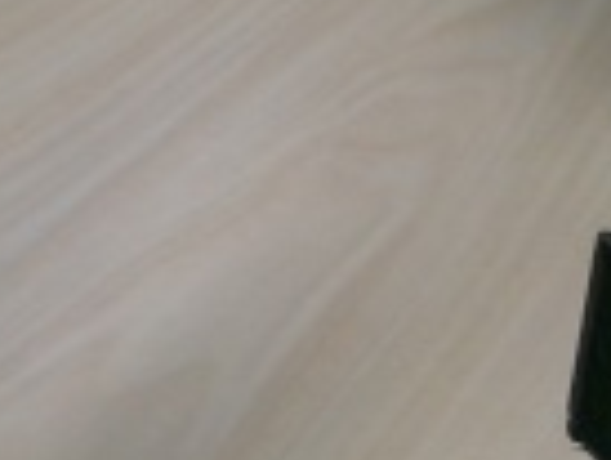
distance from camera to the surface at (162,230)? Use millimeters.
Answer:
The depth is 250mm.
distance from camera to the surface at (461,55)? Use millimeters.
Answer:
The depth is 311mm.
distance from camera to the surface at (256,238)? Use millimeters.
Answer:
The depth is 256mm.
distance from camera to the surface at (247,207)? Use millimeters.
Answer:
The depth is 261mm.
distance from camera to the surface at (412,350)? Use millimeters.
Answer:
The depth is 251mm.
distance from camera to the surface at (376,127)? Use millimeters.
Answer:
The depth is 287mm.
